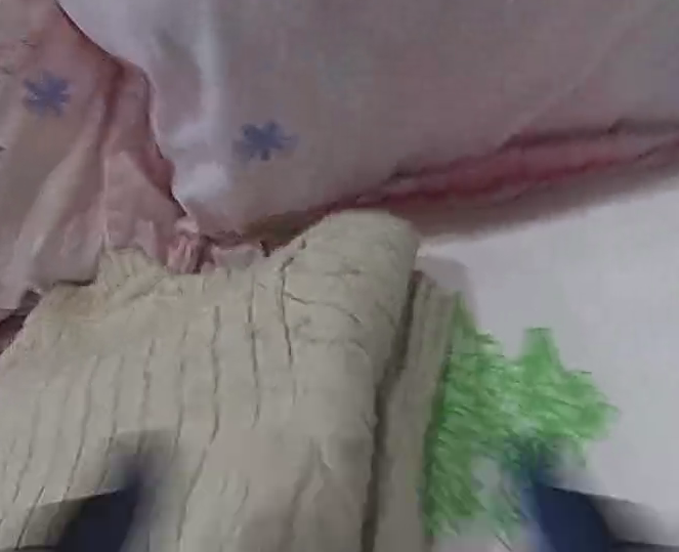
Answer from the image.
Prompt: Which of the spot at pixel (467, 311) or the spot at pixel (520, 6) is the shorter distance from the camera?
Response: the spot at pixel (520, 6)

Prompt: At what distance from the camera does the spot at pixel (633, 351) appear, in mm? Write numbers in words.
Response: one hundred ninety-two millimetres

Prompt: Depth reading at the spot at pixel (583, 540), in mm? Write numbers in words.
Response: eighty-six millimetres

